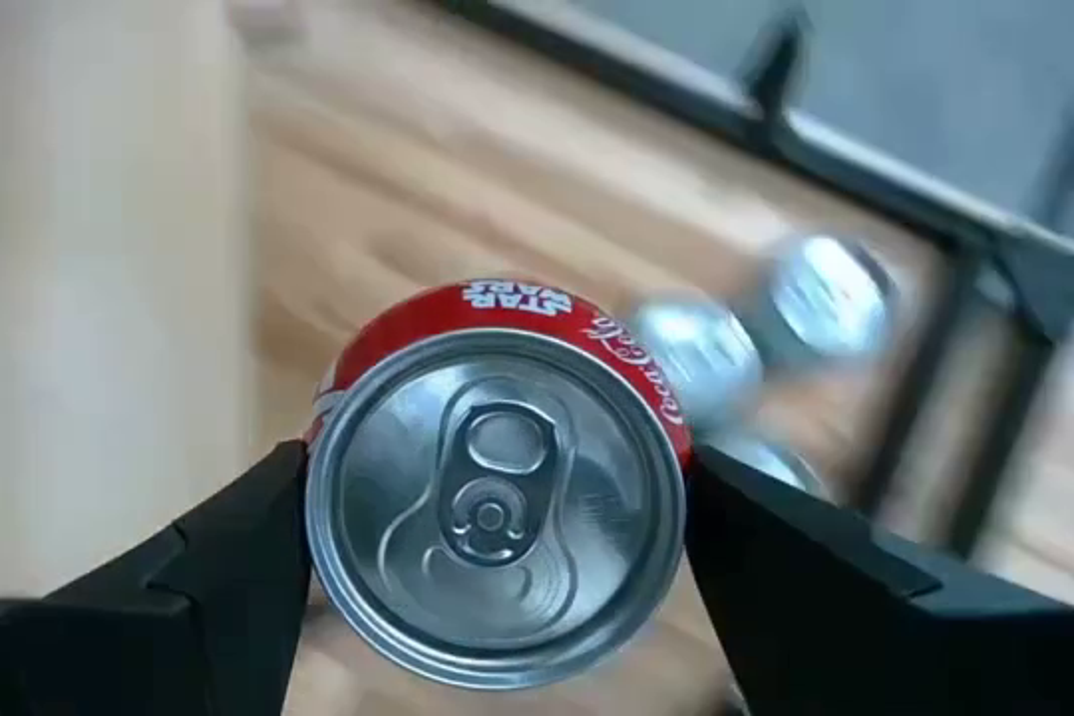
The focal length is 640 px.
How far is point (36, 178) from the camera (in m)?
0.287
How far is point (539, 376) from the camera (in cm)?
8.5
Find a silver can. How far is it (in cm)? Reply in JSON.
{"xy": [818, 309], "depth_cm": 28.2}
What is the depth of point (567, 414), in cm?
8.6
